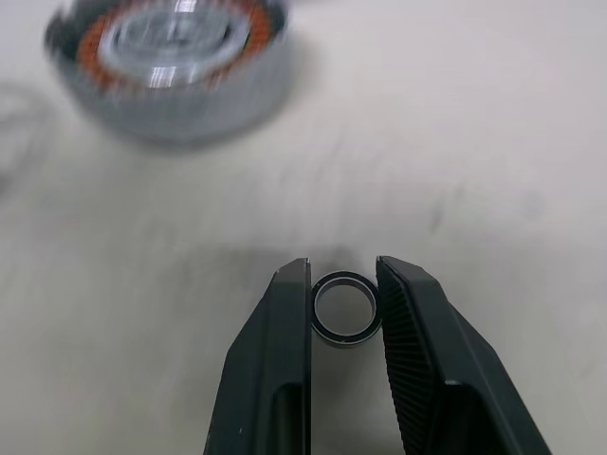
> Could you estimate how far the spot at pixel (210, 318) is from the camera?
about 10.7 cm
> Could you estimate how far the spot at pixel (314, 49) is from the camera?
about 17.9 cm
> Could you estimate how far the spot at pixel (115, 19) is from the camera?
about 15.7 cm
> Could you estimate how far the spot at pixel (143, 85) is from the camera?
about 13.2 cm
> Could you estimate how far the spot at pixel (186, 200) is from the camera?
about 13.1 cm
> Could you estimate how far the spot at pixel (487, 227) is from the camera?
about 12.2 cm
